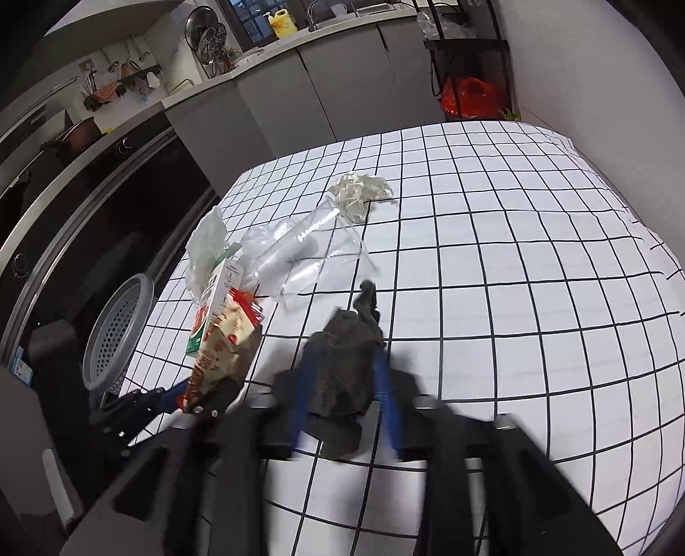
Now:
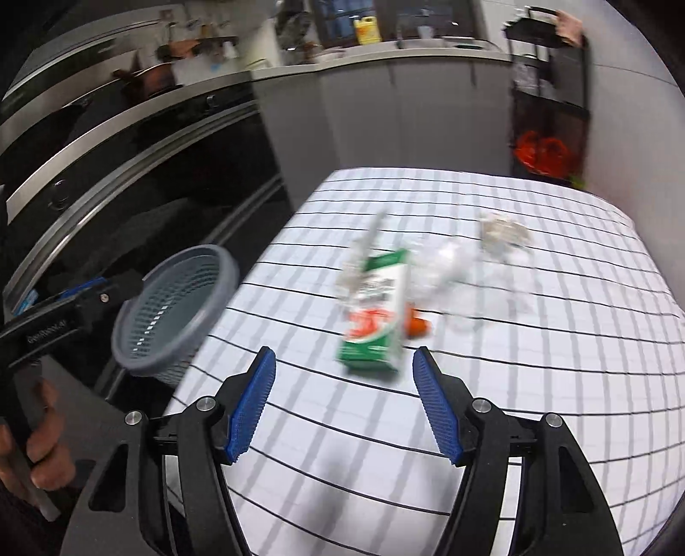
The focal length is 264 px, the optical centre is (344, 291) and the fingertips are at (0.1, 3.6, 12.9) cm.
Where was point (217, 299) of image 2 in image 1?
[136, 320]
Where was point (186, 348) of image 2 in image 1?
[120, 364]
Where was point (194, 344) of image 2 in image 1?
[125, 360]
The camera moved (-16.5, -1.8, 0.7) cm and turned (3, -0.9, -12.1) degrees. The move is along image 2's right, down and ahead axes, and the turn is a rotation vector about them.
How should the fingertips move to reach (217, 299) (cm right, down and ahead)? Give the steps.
Match in image 1: (136, 320)
Lens distortion: too large to triangulate
Depth ≈ 32.3 cm
Right of the camera ≈ -16.8 cm
Down from the camera ≈ 1.0 cm
From the fingertips = (right, down, depth) - fingertips = (-16.8, 1.0, 32.3) - (0.1, 3.6, 12.9) = (-16.9, -2.6, 19.4) cm
Between the fingers? no
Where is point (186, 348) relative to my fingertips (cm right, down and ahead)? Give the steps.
Match in image 1: (120, 364)
Lens distortion: too large to triangulate
Depth ≈ 28.5 cm
Right of the camera ≈ -19.9 cm
Down from the camera ≈ 7.2 cm
From the fingertips = (right, down, depth) - fingertips = (-19.9, 7.2, 28.5) - (0.1, 3.6, 12.9) = (-20.0, 3.6, 15.6) cm
Between the fingers? no
